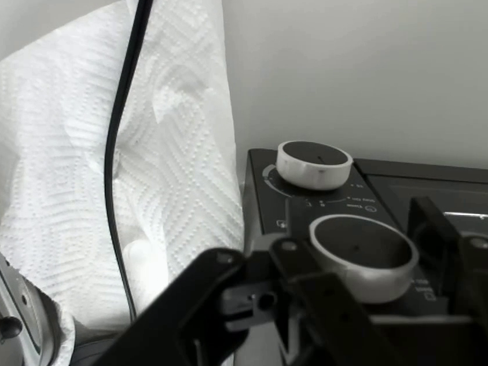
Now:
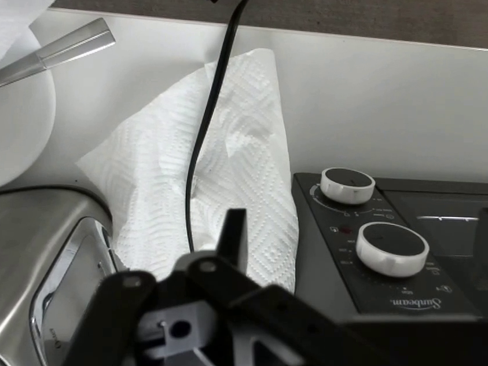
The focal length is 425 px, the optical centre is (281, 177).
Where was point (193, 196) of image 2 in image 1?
[115, 175]
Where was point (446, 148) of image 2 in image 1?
[454, 125]
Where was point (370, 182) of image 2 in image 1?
[345, 159]
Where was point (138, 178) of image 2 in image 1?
[24, 145]
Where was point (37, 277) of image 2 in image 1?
out of view
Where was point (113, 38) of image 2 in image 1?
out of view
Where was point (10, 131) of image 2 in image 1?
out of view
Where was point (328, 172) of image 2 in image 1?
[287, 146]
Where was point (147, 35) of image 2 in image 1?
out of view
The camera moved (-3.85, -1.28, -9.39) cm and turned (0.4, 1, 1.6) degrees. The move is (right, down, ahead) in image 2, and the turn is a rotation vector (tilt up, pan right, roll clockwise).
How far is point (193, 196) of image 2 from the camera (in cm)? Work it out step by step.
Match in image 1: (115, 175)
Lens distortion: small
Corrected for the turn = (115, 175) rotated by (-0.4, -1, -1.6) degrees = (106, 183)
Parallax in x = 106 - 193 = -87 px
Pixels from centre = 106 - 281 = -175 px
Depth = (focal length * move right - pixels from centre * move ahead) / parallax = (425 * (-3.85) - (-175) * (-9.39)) / (-87) = (-1636.25 - 1643.25) / (-87) = -3279.5 / (-87) = 37.7 cm
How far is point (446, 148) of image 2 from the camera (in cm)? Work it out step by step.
Match in image 1: (454, 125)
Lens distortion: small
Corrected for the turn = (454, 125) rotated by (-0.4, -1, -1.6) degrees = (444, 124)
Parallax in y = 124 - 148 = -24 px
Pixels from centre = 124 - 177 = -53 px
Depth = (focal length * move down - pixels from centre * move ahead) / parallax = (425 * (-1.28) - (-53) * (-9.39)) / (-24) = (-544 - 497.67) / (-24) = -1041.67 / (-24) = 43.4 cm
